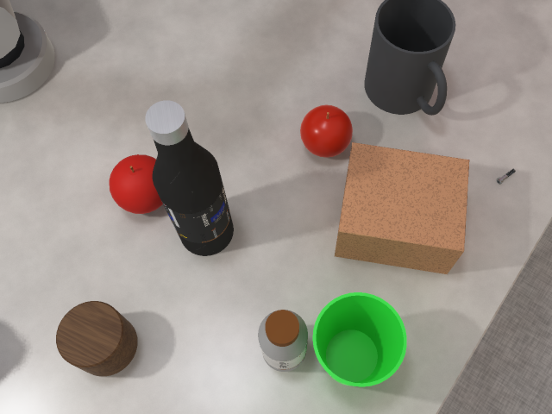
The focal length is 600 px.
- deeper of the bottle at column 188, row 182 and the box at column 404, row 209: The box.
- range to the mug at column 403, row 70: 647 mm.
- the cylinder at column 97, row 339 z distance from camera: 565 mm.
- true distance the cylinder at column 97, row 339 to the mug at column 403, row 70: 418 mm.
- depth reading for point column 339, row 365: 600 mm.
